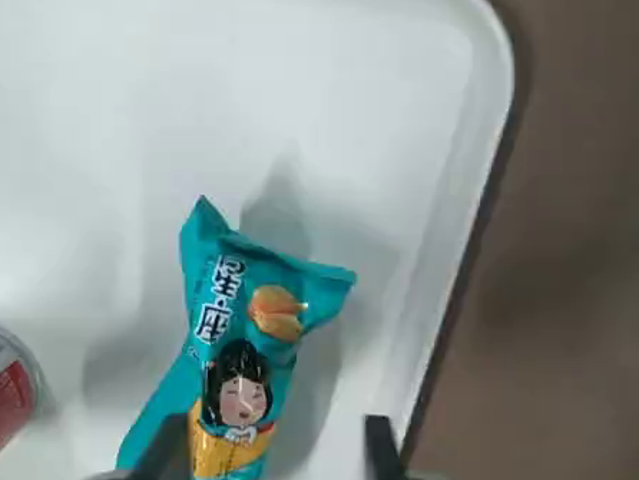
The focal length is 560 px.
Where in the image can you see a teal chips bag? <239, 378>
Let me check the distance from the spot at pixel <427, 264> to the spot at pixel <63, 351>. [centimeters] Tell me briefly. The distance from the spot at pixel <427, 264> to the spot at pixel <63, 351> is 15.0 centimeters.
